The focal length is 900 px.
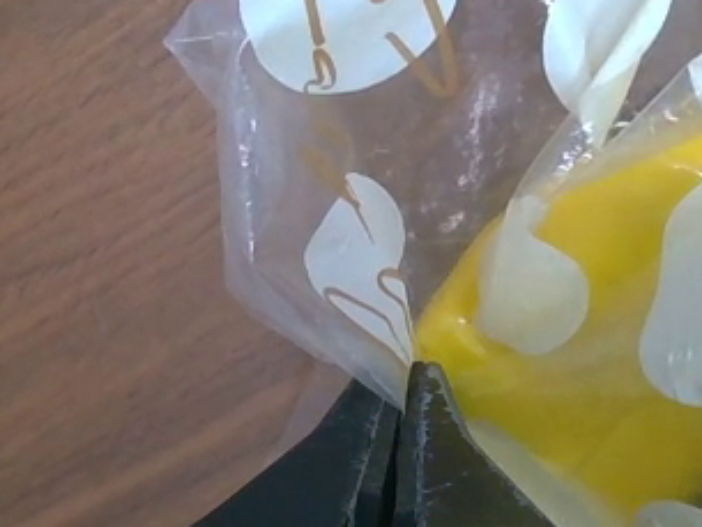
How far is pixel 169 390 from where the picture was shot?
21.0cm

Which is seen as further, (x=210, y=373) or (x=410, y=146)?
(x=210, y=373)

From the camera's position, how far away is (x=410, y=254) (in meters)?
0.168

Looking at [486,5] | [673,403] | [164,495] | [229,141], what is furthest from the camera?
[164,495]

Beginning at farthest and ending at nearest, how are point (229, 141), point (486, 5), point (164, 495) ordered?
point (164, 495) → point (229, 141) → point (486, 5)

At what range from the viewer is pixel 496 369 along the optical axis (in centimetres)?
14.6

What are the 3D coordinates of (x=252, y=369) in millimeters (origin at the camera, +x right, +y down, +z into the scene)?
(-21, 23, 205)

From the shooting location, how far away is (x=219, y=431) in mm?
210

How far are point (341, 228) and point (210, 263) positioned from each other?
40 mm

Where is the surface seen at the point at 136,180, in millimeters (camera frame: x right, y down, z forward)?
(-46, -18, 200)

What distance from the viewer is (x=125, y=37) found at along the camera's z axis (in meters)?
0.193

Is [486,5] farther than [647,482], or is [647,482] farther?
[486,5]

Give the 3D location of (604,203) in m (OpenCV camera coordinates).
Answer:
(0.042, -0.010, 0.144)

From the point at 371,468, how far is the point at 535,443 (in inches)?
2.16

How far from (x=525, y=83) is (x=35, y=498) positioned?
0.492 ft

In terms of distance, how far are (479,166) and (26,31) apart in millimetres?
101

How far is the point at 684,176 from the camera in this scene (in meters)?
0.142

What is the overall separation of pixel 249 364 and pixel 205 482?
0.031m

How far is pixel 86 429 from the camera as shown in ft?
0.710

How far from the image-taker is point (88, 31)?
19.4cm

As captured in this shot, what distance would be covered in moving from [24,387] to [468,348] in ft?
0.387

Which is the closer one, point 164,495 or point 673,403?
point 673,403

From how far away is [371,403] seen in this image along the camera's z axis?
0.398 feet
